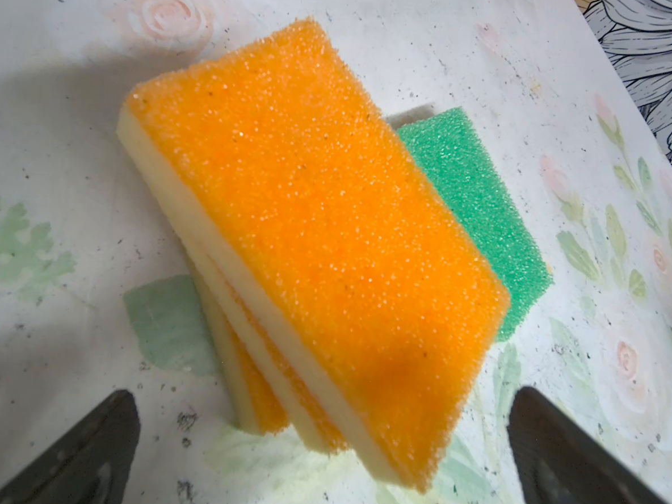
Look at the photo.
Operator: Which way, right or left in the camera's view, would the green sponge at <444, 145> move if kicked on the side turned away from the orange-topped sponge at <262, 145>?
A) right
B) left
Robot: B
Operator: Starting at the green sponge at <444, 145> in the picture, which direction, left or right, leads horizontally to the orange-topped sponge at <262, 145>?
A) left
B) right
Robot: A
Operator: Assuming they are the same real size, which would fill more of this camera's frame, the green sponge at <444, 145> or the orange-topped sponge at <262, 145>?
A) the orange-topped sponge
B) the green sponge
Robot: A
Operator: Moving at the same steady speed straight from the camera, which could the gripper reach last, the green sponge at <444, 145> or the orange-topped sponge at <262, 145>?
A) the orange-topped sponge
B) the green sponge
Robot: B
